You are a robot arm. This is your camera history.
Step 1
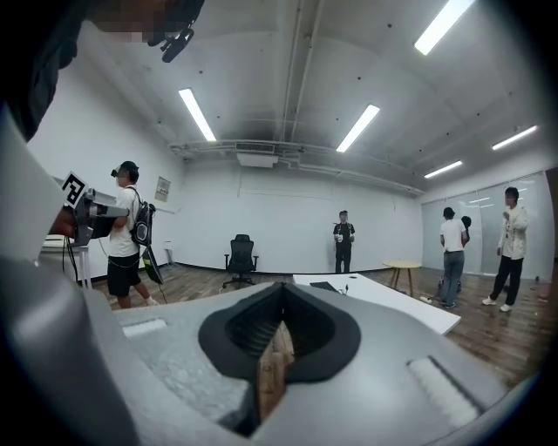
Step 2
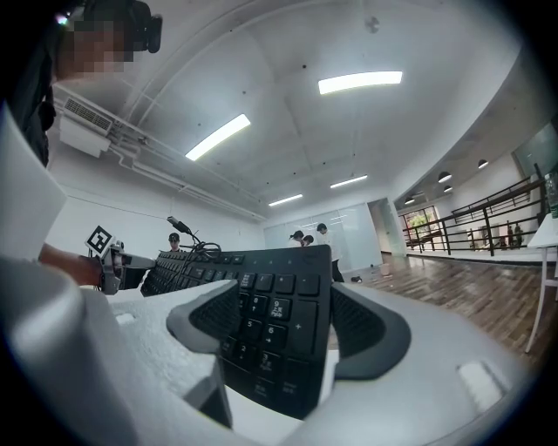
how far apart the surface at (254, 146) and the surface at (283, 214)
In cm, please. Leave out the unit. 291
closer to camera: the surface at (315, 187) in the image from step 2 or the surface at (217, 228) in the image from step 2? surface at (217, 228) in the image from step 2
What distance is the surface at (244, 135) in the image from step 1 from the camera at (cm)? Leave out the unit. 267
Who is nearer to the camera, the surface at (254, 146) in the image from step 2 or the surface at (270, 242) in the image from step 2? surface at (254, 146) in the image from step 2
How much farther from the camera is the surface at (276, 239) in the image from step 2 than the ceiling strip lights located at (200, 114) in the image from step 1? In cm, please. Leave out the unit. 367
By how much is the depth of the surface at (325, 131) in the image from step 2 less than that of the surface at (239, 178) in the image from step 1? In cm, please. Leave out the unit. 56
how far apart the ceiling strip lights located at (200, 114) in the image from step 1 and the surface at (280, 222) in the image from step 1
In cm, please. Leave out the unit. 264
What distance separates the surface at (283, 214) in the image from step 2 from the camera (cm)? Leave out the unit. 519
